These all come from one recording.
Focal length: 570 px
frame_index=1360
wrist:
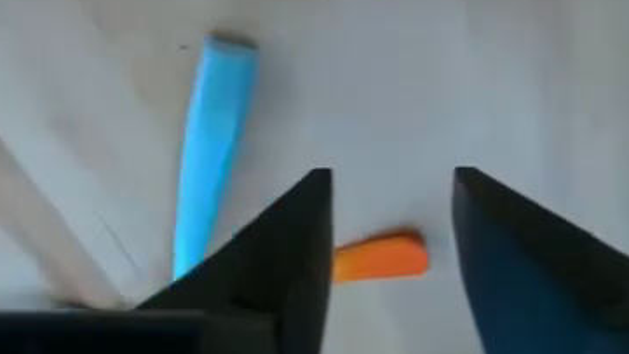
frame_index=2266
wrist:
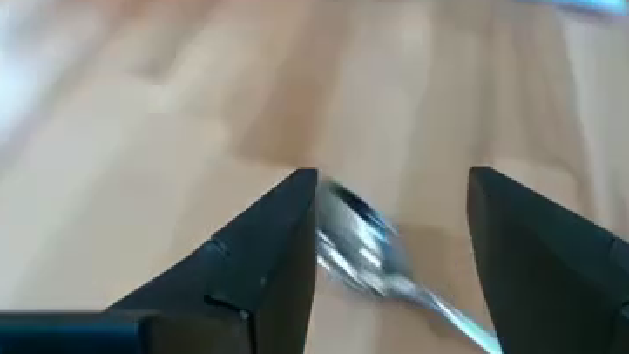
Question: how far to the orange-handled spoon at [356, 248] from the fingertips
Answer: 4.5 inches.

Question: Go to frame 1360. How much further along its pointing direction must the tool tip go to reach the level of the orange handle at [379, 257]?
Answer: 2.1 inches.

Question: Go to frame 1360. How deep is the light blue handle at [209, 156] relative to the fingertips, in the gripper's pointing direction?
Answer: 1.6 inches.

